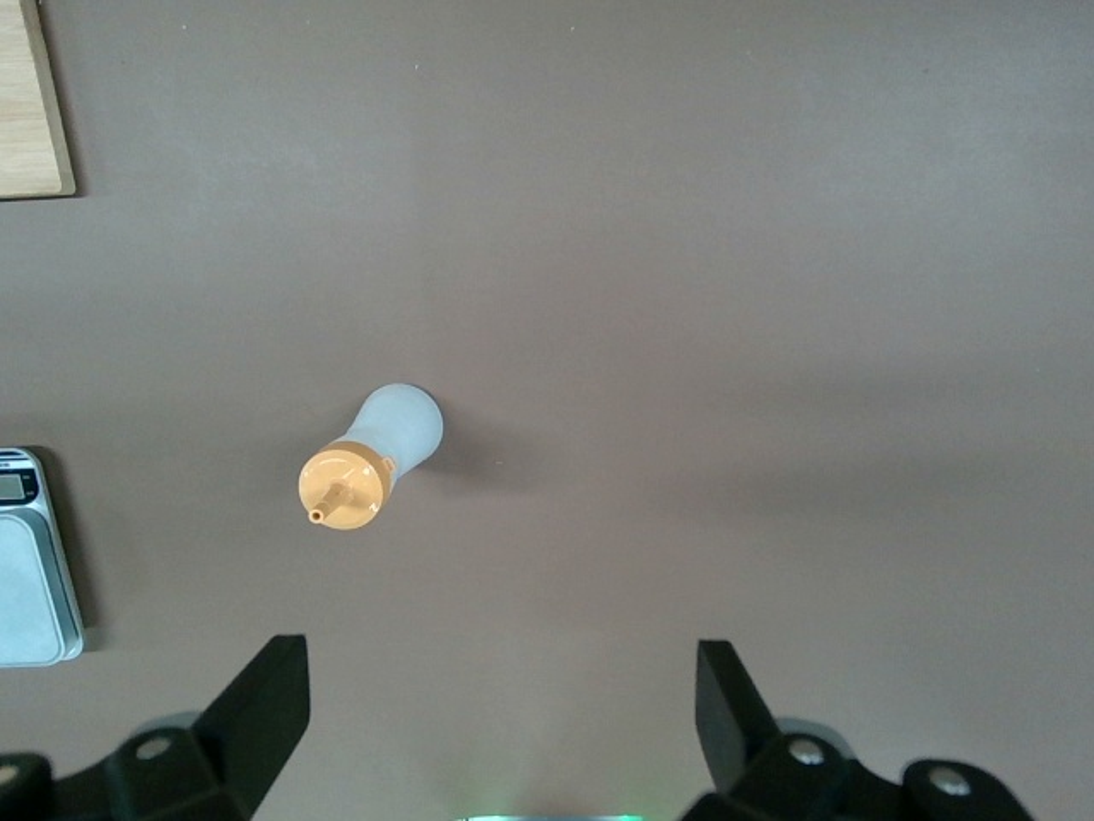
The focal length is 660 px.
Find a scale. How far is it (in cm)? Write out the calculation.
Pixel: (31, 555)
Edge pixels: (42, 471), (42, 666)
Apparent size = 666 - 471 = 195 px
Real size ≈ 17.8 cm
Distance from the camera = focal length × real size / apparent size = 660 × 17.8 / 195 = 60.2 cm
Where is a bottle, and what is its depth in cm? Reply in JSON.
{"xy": [368, 459], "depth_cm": 40.3}
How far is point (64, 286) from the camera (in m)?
0.54
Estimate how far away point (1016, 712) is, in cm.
61.5
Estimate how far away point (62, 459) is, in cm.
57.6
